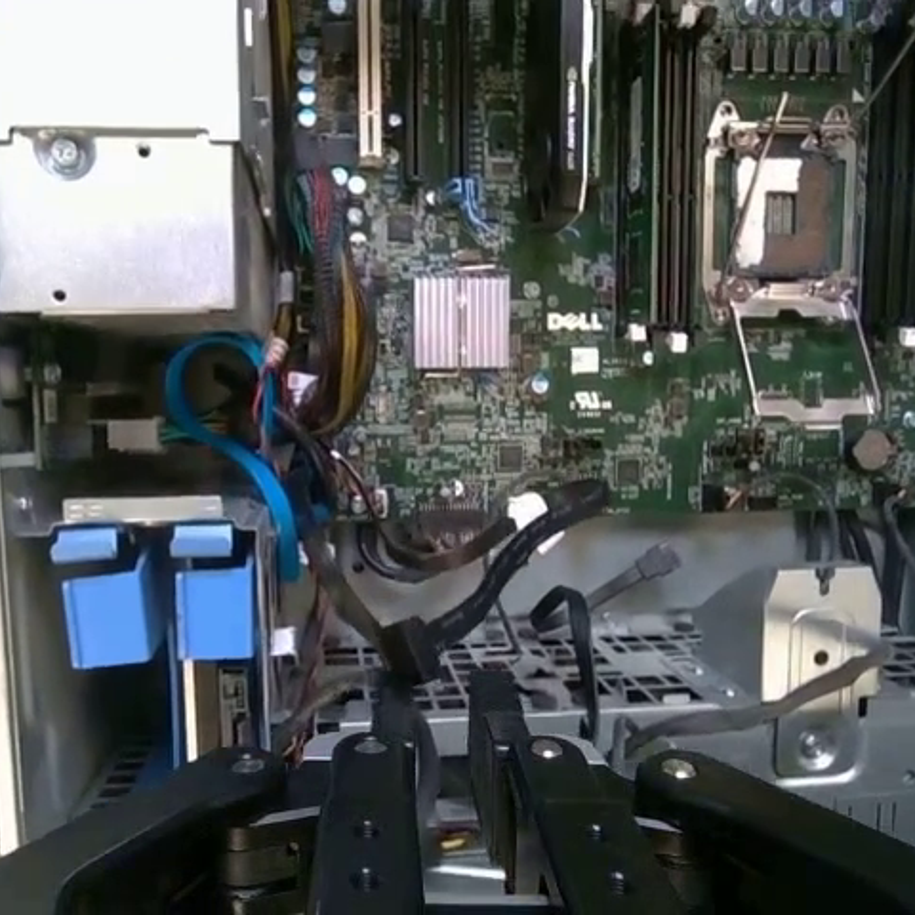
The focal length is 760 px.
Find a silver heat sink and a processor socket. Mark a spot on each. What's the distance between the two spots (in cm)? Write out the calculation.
Silver heat sink: at (460, 317), depth ≈ 33.7 cm
Processor socket: at (790, 212), depth ≈ 35.2 cm
Offset across the image ≈ 16.6 cm
Depth offset = 35.2 - 33.7 = 1.5 cm
Total distance = √(offset across the image² + depth offset²) = √(16.6² + 1.5²) = 16.7 cm
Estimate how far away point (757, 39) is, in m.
0.342
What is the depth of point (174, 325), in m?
0.222
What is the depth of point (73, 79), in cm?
18.7
